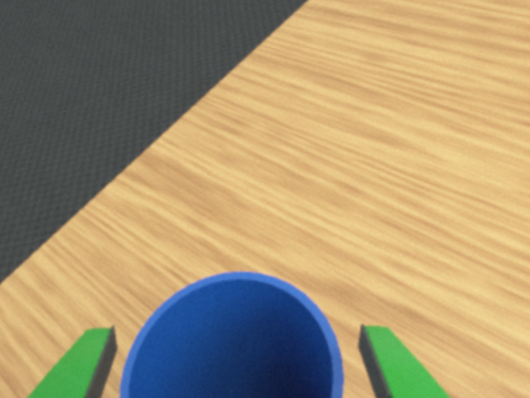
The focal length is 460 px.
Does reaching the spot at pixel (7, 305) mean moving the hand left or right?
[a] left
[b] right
a
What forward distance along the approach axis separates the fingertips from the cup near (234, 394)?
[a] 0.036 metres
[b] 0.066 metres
b
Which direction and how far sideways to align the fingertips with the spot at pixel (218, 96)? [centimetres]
left 1.6 centimetres
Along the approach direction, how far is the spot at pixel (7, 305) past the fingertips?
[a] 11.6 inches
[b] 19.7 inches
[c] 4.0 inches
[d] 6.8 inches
d
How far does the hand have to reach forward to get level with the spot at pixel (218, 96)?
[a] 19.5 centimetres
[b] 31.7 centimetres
b
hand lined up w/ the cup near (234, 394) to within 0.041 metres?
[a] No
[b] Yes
a
